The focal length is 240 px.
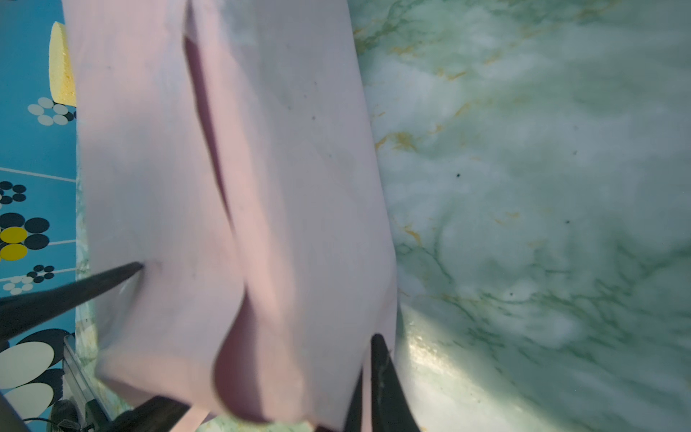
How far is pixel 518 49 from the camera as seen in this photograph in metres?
0.092

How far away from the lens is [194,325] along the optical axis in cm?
6.2

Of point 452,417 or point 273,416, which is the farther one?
point 452,417

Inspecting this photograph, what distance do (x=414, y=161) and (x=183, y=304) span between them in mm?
99

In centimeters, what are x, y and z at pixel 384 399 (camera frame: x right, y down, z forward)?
(0.5, 4.6, 6.2)

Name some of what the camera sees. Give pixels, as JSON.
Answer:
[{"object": "paper", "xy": [299, 187]}]

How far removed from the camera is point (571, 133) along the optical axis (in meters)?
0.084

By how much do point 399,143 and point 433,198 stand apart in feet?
0.098

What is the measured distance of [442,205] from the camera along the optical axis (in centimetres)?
10.7

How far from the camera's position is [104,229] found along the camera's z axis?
0.110 meters

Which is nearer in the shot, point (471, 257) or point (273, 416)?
point (273, 416)

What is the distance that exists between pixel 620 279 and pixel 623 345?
20 mm

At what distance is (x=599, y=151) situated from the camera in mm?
81

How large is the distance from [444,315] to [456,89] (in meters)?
0.092

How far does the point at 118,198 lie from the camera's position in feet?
0.333

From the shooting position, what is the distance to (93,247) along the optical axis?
4.47 inches

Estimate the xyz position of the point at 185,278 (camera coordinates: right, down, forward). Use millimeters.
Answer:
(-54, 19, 72)
